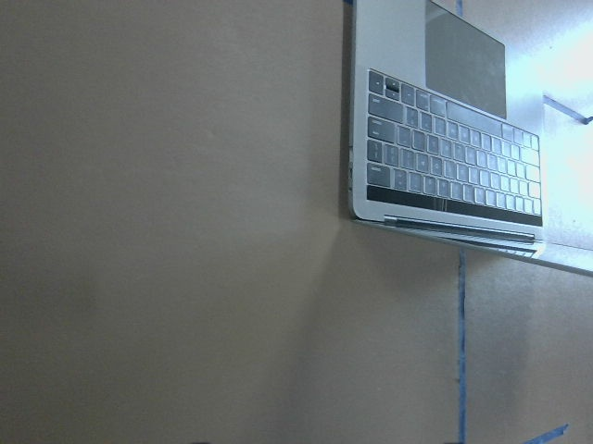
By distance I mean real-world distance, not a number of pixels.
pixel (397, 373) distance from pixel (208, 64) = 10.7in.
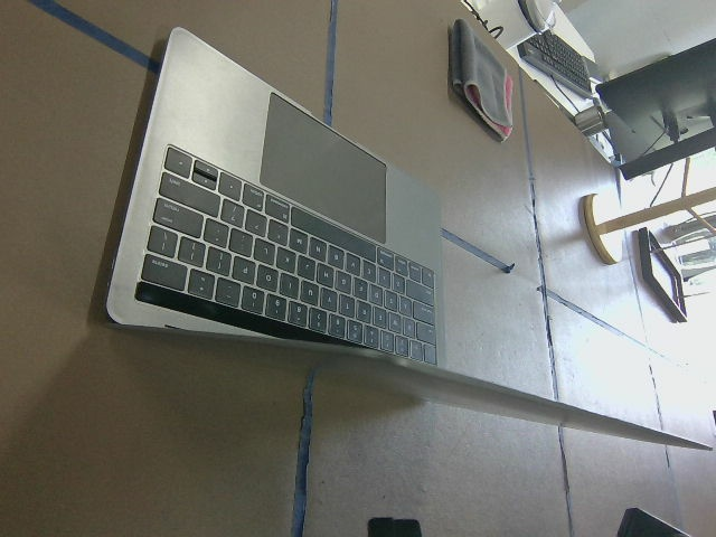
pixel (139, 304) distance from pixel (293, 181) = 6.3in.
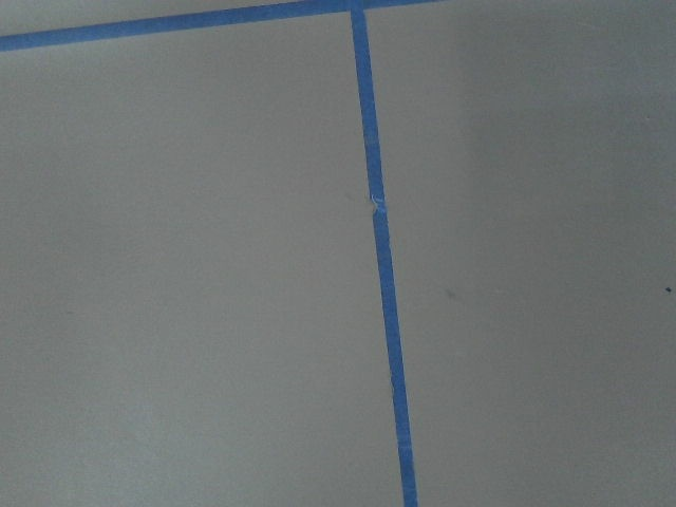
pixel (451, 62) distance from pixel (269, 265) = 7.3in.
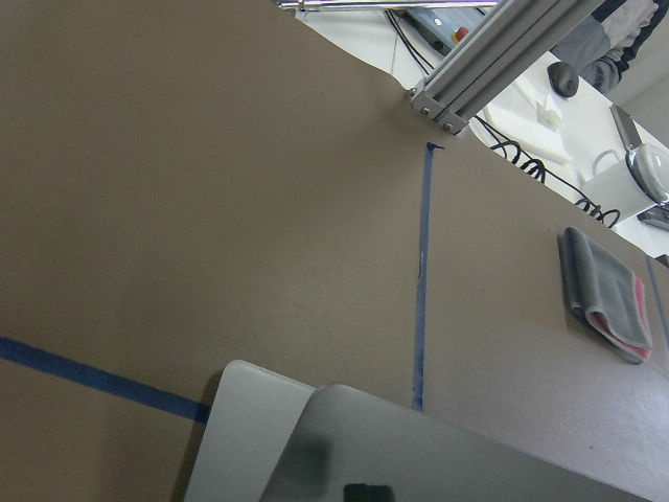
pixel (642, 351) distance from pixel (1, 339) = 24.0in.
